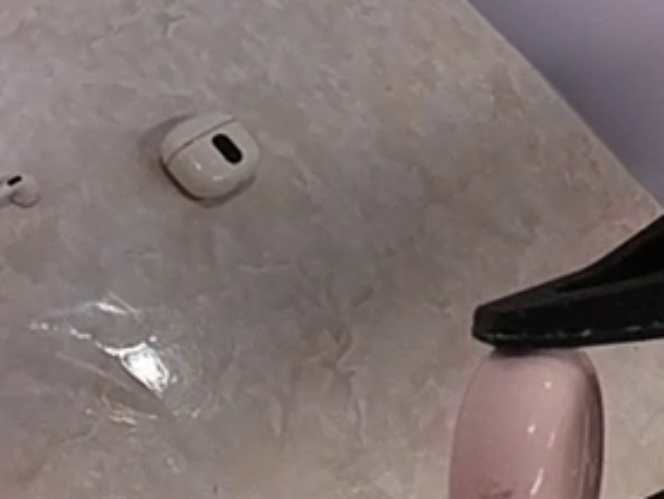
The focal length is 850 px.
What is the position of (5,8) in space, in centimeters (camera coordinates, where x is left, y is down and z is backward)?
(19.1, -13.4, -45.1)

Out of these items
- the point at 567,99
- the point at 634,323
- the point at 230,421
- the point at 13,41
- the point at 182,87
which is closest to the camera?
the point at 634,323

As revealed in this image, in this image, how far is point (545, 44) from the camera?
778 mm

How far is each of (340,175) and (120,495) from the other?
249 millimetres

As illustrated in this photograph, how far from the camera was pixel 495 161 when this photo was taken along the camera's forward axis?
60.5 centimetres

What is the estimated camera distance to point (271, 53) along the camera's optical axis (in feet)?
1.79

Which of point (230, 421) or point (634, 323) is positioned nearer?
point (634, 323)

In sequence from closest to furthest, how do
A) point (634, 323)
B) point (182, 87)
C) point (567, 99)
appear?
point (634, 323) < point (182, 87) < point (567, 99)

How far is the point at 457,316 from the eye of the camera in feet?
1.62

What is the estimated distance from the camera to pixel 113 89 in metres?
0.46

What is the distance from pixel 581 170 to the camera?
65.9 centimetres

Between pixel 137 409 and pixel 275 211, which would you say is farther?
pixel 275 211

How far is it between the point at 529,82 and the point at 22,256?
0.47 m

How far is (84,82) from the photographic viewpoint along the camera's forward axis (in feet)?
1.48

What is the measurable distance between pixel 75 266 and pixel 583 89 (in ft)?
1.82

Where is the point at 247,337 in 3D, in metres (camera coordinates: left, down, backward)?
(0.042, 0.044, -0.415)

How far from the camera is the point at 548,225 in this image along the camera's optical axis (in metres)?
0.59

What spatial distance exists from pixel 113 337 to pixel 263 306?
8.5 cm

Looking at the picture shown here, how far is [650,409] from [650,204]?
220 mm

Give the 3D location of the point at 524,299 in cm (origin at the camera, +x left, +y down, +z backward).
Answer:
(-3.4, 0.9, -14.9)

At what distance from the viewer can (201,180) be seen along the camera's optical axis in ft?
1.43

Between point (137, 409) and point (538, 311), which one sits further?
point (137, 409)

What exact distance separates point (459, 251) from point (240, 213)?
151 millimetres
